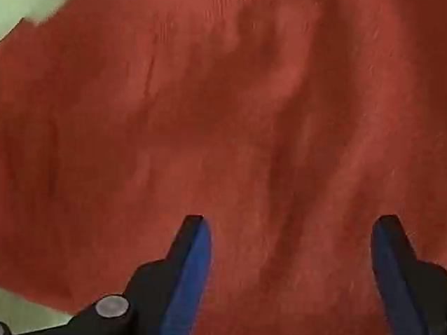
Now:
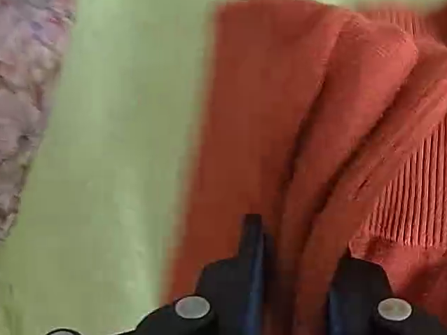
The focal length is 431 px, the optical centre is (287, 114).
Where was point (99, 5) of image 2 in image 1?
out of view
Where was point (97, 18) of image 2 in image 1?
out of view
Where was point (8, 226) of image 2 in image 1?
out of view
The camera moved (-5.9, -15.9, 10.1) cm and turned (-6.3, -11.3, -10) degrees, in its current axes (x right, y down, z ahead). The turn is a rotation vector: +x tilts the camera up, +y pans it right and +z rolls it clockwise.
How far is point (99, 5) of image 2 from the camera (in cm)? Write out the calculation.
Same point in image 1: out of view, so can't triangulate
Depth by eye ≈ 53.5 cm
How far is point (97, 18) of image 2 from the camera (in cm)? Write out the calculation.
Same point in image 1: out of view, so can't triangulate
Depth by eye ≈ 53.5 cm
